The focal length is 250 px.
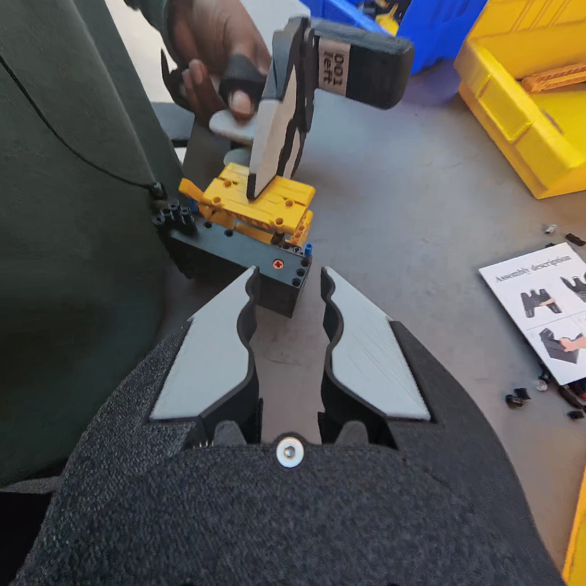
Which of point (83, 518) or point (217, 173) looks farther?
point (217, 173)

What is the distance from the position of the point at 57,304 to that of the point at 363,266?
22.0cm

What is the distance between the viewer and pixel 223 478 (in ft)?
0.156

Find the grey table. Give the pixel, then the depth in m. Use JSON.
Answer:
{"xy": [396, 189], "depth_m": 0.269}

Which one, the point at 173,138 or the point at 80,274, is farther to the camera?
the point at 173,138

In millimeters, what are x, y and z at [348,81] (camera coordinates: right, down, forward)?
(50, -190, 220)

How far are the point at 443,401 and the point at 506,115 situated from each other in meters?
0.336

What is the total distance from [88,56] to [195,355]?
181 millimetres

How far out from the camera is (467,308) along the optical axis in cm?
22.0

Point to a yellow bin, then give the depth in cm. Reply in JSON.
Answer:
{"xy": [524, 127], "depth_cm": 23.7}

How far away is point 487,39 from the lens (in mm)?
282

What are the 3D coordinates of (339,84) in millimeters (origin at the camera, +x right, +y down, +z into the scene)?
(43, -193, 227)

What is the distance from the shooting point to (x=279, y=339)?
21.2cm

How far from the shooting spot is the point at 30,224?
0.362 feet

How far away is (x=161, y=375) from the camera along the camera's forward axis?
72 mm

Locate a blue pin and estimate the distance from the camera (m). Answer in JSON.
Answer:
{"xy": [308, 248], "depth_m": 0.169}

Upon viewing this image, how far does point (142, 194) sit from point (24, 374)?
12.3cm

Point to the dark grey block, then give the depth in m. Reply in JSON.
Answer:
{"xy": [241, 250], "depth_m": 0.159}

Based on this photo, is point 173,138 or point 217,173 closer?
point 217,173

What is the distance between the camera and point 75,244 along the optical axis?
12.9 cm

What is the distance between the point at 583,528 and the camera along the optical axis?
14.2 cm

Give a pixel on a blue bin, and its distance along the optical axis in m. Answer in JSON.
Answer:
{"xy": [438, 28], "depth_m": 0.292}

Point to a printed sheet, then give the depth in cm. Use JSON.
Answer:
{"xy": [538, 311], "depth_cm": 21.1}
